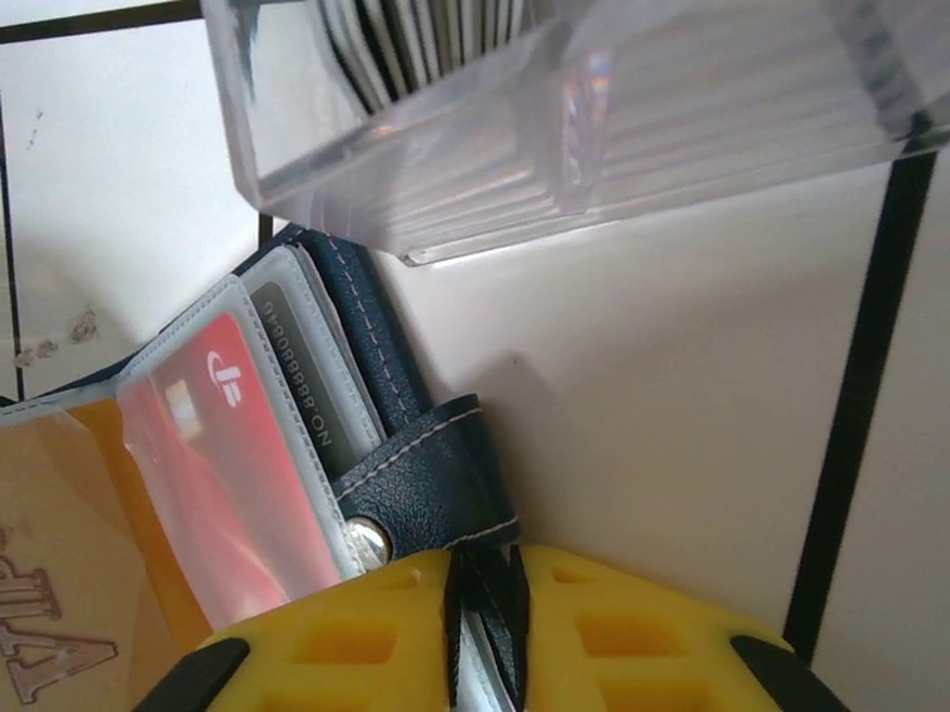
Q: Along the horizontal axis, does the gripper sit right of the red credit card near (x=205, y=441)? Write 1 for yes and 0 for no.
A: 1
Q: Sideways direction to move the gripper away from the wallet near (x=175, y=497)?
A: right
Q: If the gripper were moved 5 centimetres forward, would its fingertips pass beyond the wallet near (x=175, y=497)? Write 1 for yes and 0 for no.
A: 1
